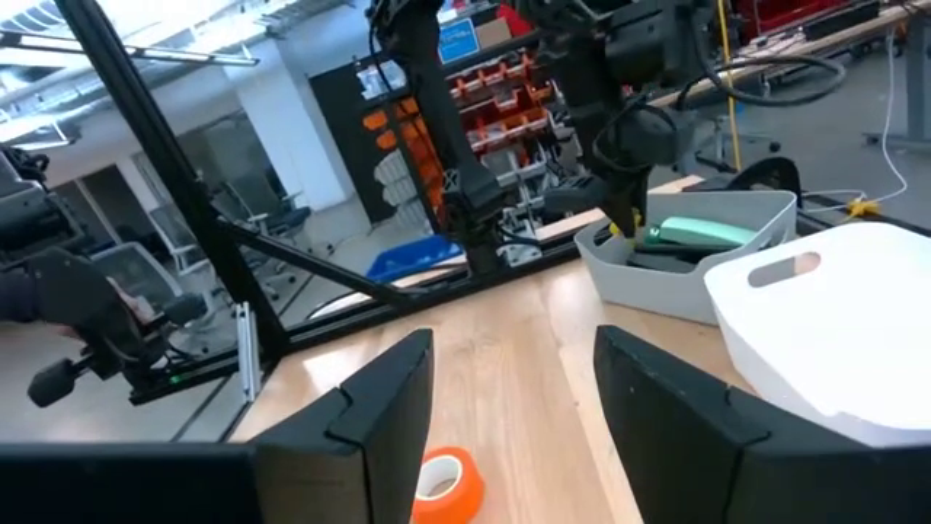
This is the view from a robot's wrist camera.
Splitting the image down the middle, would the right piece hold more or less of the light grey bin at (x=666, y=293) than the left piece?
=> more
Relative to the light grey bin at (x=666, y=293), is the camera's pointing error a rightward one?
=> no
